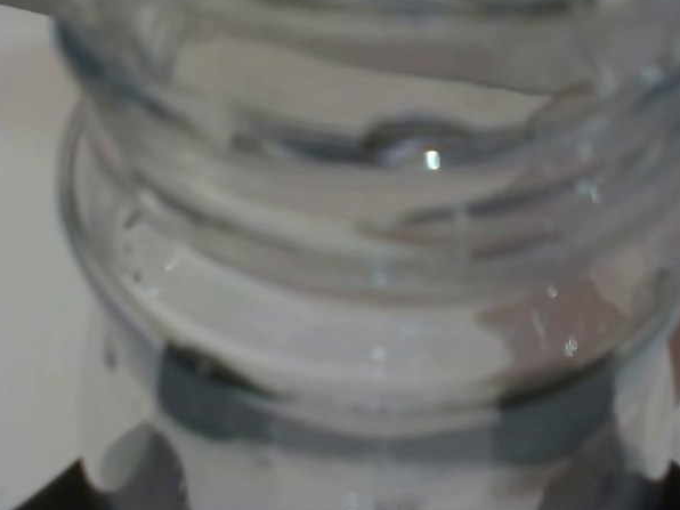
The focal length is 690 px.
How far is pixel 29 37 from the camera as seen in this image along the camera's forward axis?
415 mm

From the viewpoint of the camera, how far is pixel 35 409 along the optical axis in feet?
0.894

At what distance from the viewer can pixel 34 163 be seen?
35.3 cm

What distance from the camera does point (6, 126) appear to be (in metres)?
0.367

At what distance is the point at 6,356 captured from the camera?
0.934ft

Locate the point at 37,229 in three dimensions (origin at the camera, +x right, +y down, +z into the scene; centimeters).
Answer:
(-14.2, -1.2, 32.8)

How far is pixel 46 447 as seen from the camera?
262 mm

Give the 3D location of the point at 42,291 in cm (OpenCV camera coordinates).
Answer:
(-13.0, 1.6, 30.8)

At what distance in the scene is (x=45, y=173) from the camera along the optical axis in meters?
0.350

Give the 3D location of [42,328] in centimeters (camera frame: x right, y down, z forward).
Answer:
(-12.5, 3.1, 29.6)

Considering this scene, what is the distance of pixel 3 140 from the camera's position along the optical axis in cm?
36.1

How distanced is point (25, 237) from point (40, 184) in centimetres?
3.5

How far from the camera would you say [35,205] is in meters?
0.337
